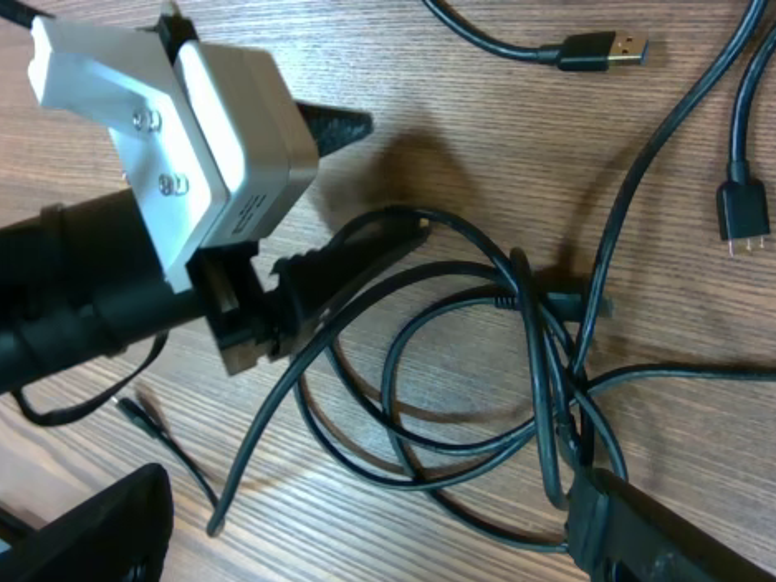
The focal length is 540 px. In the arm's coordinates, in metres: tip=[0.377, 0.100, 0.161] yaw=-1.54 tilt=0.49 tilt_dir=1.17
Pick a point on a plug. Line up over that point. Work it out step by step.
Plug: at (742, 195)
Spot straight below the gripper: (529, 316)
Gap right in the image ≈ 0.069 m
Gap up in the image ≈ 0.048 m
Image right, in the arm's axes = (cos(yaw), sin(yaw)) = (cos(-1.54), sin(-1.54)) = (0.031, -1.000)
Image up, in the arm's axes = (-sin(yaw), cos(yaw)) = (1.000, 0.031)
Move = gap right × image right + gap up × image up = 0.069 × (0.031, -1.000) + 0.048 × (1.000, 0.031) = (0.050, -0.068) m
Target = tip + move = (0.377, 0.100) + (0.050, -0.068) = (0.427, 0.032) m
Length of the move = √(0.050² + (-0.068)²) = 0.084 m
Lined up before moving (within 0.02 m)? 0.084 ≥ 0.02, so no
